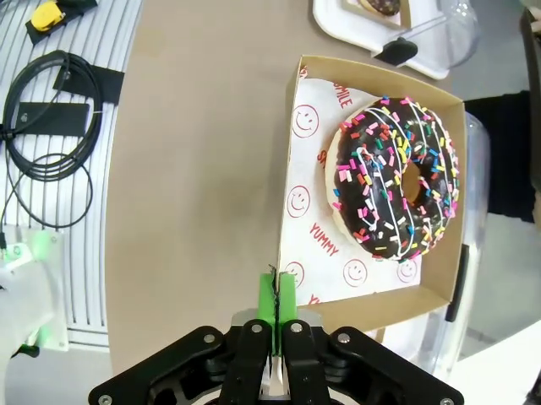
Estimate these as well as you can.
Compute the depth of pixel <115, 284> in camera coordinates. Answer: approx. 0.368 m
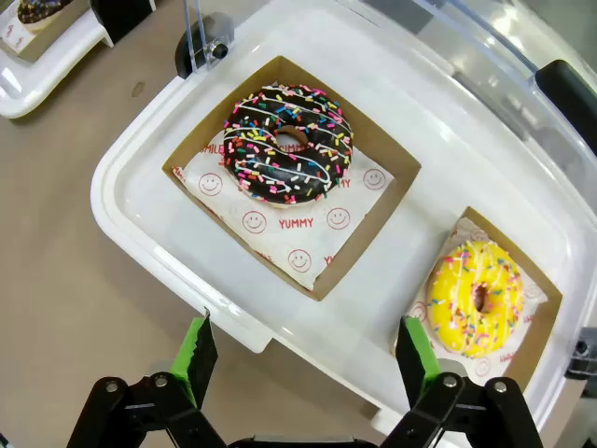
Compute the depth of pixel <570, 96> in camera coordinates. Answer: approx. 0.074 m
